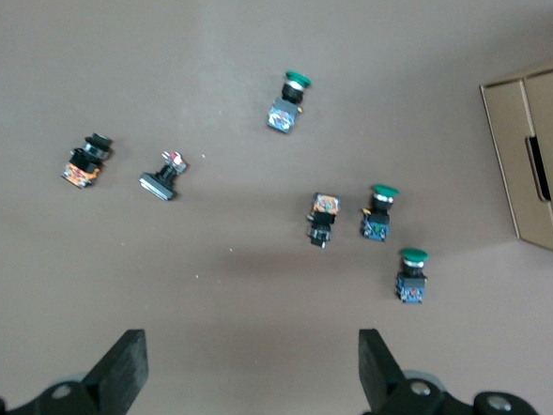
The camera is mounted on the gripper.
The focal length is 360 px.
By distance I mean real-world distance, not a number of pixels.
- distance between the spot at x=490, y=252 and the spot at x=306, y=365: 33.8cm
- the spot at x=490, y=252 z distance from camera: 55.4cm
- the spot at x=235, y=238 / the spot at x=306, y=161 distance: 15.5cm
